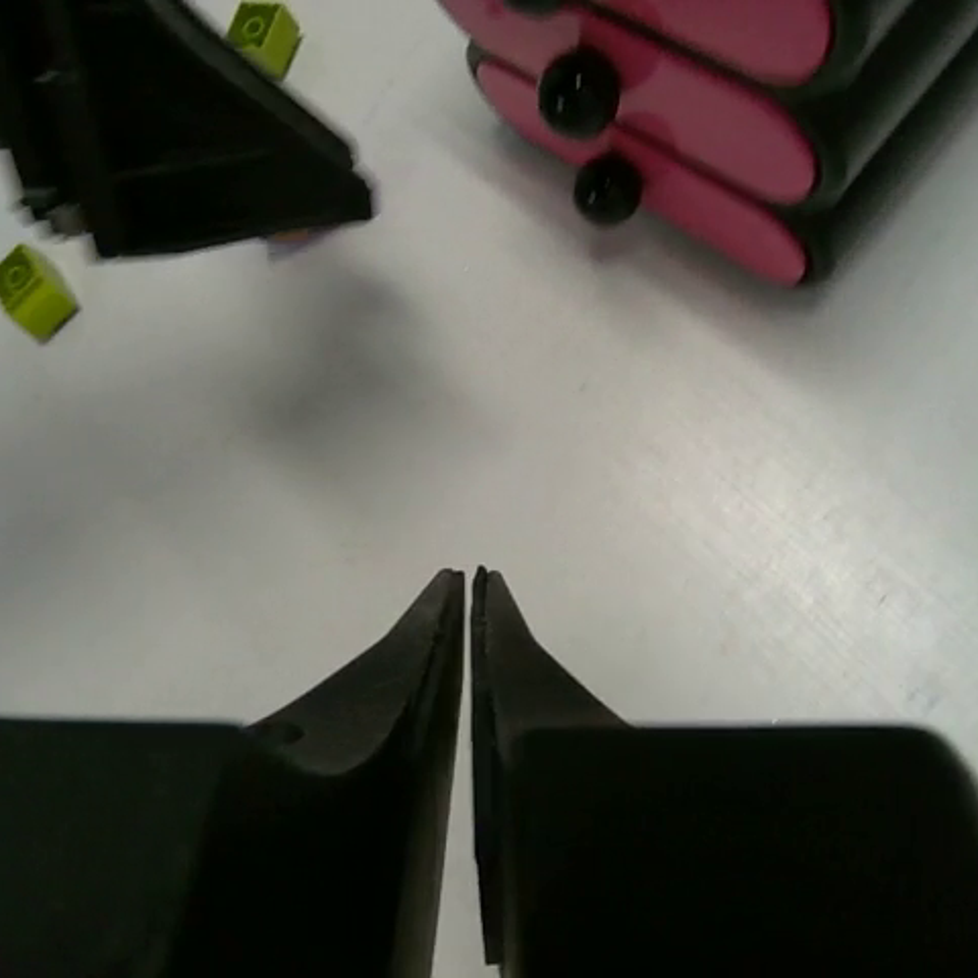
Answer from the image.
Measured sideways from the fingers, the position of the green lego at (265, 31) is 13cm left.
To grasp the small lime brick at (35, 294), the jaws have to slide left.
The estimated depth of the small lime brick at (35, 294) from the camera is 46cm.
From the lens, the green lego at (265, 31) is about 45cm away.
